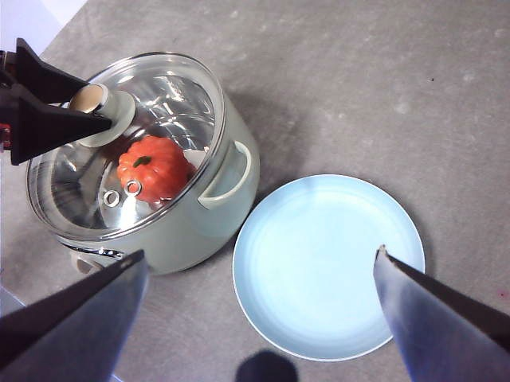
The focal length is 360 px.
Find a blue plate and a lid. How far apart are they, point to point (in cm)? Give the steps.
Blue plate: pixel (308, 242), depth: about 41.2 cm
Lid: pixel (78, 195), depth: about 42.6 cm
Difference across the image: about 27.6 cm
Depth difference = 42.6 - 41.2 = 1.4 cm
Straight-line distance = sqrt(difference across the image^2 + depth difference^2) = sqrt(27.6^2 + 1.4^2) = 27.6 cm
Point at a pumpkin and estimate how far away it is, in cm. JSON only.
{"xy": [154, 162], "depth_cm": 39.9}
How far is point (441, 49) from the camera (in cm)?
48.2
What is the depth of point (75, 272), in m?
0.494
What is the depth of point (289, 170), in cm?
46.8
